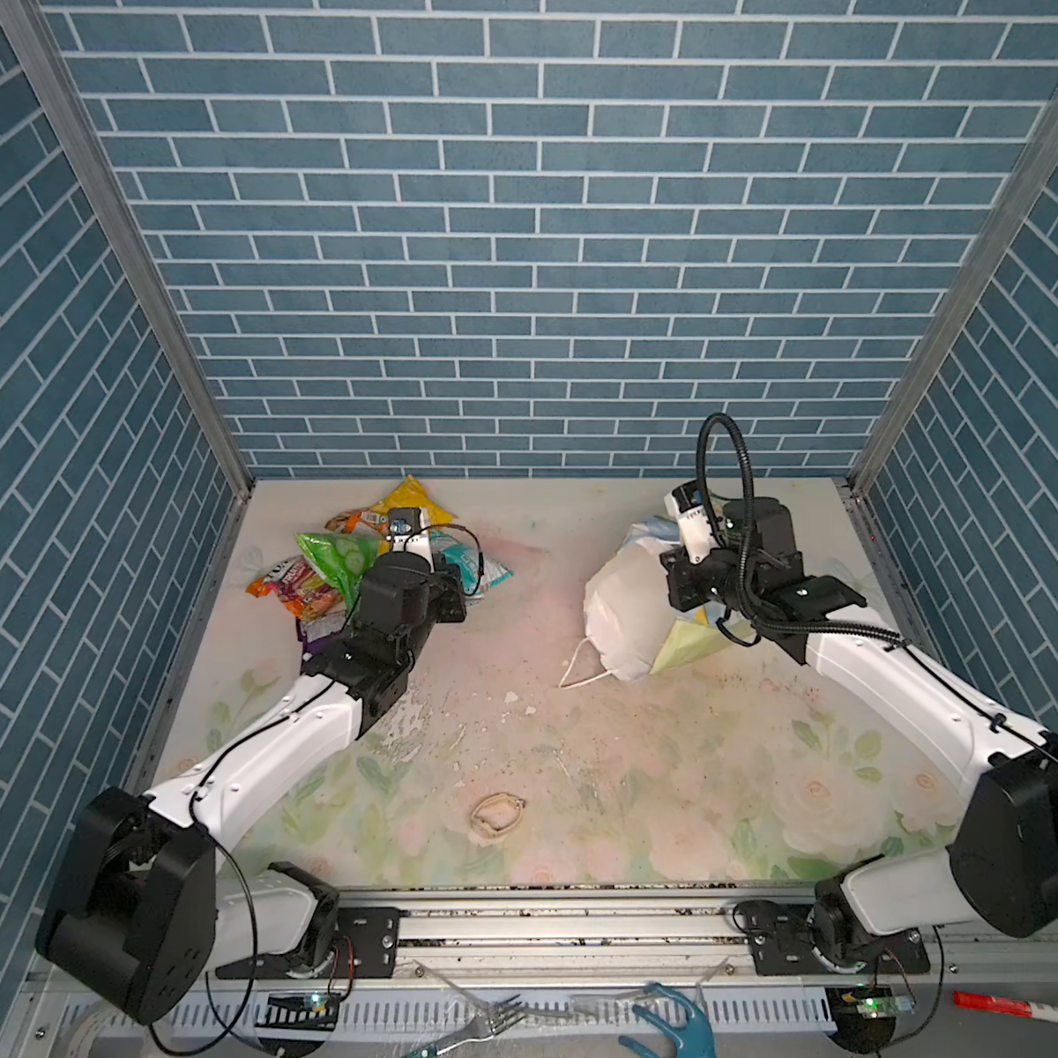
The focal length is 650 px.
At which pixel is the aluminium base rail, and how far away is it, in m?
(457, 935), 0.768 m
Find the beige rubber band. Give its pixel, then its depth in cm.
(476, 823), 82.6 cm
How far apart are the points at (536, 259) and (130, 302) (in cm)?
60.3
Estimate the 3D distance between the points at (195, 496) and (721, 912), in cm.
102.8
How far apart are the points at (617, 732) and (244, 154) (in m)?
0.926
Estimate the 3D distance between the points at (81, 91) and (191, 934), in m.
0.942
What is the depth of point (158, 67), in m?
0.779
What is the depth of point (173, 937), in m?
0.413
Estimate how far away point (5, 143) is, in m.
0.717
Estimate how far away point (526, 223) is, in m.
0.909
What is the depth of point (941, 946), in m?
0.704
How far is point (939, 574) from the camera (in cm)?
105.6
